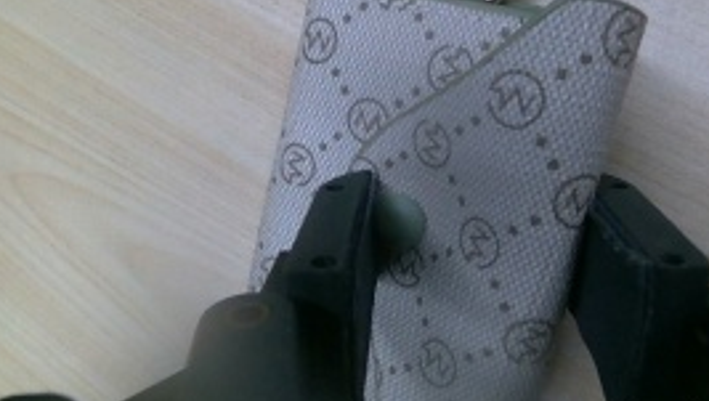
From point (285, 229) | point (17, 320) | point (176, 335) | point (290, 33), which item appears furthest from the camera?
point (17, 320)

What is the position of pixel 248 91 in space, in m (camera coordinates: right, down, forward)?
(-0.024, -0.025, 0.136)

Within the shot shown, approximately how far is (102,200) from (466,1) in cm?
11.6

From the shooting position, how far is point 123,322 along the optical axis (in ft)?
0.525

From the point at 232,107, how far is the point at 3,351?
0.348ft

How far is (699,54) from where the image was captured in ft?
0.320

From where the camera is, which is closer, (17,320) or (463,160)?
(463,160)

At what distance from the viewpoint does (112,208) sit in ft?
0.515

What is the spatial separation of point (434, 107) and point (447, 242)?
0.020 metres

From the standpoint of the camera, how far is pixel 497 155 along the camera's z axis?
7.7cm

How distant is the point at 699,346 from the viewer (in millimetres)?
67

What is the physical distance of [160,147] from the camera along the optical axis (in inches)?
5.85

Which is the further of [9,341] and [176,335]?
[9,341]

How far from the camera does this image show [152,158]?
0.150m

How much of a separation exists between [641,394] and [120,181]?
0.430 feet

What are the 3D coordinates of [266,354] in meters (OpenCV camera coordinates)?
(-0.009, 0.016, 0.063)

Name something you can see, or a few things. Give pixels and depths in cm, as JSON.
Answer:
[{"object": "grey patterned key pouch", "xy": [460, 118], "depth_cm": 7.8}]

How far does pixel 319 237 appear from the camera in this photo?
0.076m
